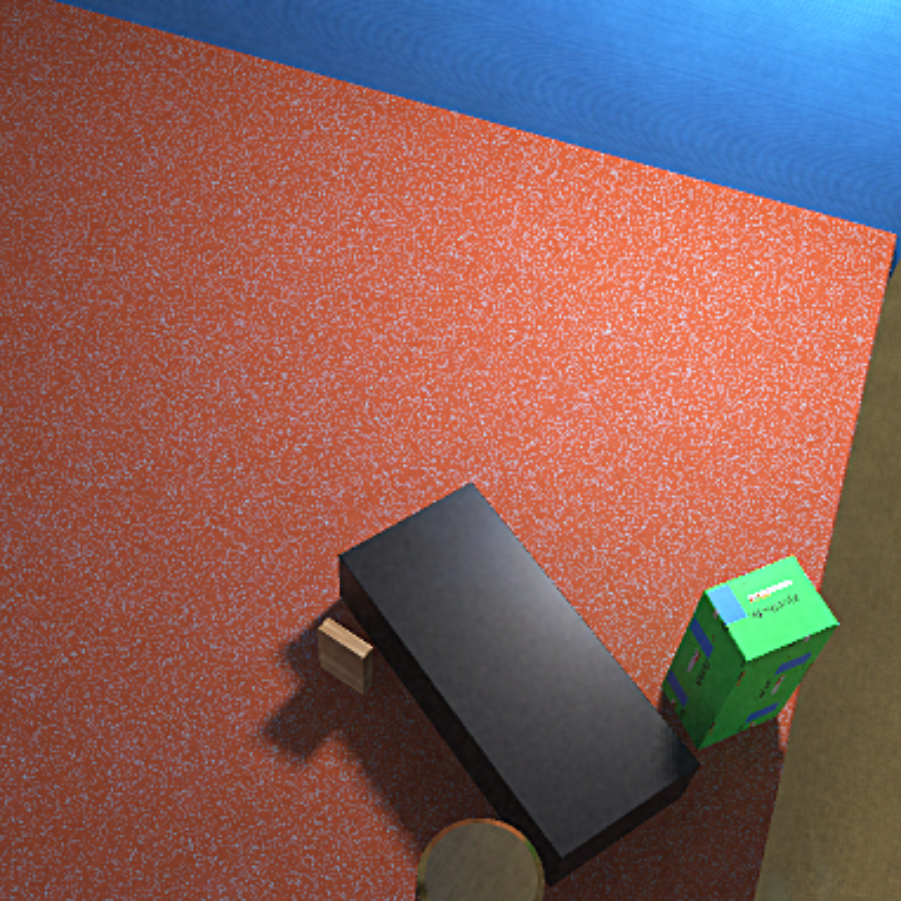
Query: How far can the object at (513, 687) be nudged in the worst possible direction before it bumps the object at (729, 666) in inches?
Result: 1 inch.
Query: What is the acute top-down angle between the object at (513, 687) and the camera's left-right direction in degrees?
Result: 56°.
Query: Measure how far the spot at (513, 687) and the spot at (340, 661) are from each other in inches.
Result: 4 inches.
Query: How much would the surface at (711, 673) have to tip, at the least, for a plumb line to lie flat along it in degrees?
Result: 0°.
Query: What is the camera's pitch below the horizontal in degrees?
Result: 55°.
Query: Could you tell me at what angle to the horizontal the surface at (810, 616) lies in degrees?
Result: 0°.
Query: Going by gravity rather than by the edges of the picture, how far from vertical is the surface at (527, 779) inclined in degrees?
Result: 90°.
